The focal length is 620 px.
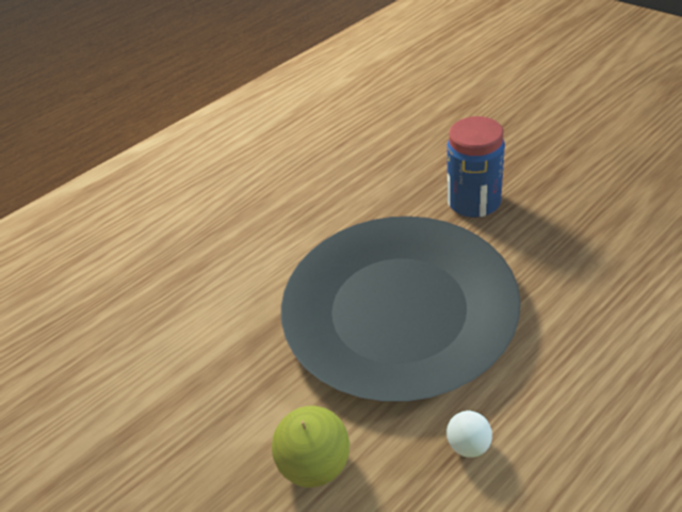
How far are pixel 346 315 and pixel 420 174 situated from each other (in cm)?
26.2

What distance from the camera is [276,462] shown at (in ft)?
1.769

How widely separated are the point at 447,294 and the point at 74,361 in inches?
16.90

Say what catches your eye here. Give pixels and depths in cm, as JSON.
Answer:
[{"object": "ball", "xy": [469, 434], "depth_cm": 53.9}, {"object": "jar", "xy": [475, 166], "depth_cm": 71.6}, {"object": "plate", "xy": [400, 308], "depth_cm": 68.8}]

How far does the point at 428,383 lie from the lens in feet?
1.979

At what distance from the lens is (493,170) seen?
2.377ft

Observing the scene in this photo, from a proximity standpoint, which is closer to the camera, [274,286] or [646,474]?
[646,474]

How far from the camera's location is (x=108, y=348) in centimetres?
70.9

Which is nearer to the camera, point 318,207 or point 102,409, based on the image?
point 102,409

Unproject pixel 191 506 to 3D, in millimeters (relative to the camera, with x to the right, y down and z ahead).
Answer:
(-137, 229, 566)

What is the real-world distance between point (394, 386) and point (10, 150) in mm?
2313

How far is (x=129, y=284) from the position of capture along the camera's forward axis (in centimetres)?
77.7

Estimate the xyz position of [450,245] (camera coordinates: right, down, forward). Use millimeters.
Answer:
(129, -12, 732)

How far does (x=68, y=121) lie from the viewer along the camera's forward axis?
8.242 feet

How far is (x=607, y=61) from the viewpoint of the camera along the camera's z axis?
3.243ft

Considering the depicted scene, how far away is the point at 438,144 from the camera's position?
0.895m

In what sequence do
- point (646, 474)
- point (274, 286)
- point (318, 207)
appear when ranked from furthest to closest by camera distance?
point (318, 207), point (274, 286), point (646, 474)

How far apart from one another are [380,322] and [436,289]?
77mm
